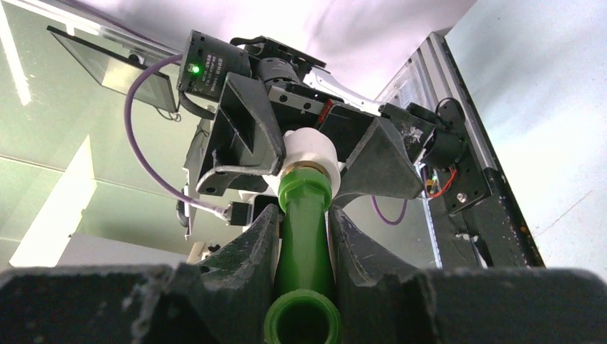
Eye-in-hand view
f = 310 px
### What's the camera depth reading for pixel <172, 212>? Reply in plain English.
Looking through the camera, pixel <172, 212> is about 170.1 centimeters away.

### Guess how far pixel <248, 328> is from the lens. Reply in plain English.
Along the camera's viewing axis, pixel <248, 328> is 6.7 centimeters out.

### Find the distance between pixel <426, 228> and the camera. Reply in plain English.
In camera coordinates, pixel <426, 228> has a depth of 51.0 centimeters.

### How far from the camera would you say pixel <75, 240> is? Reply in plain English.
In this image, the depth of pixel <75, 240> is roughly 185.7 centimeters.

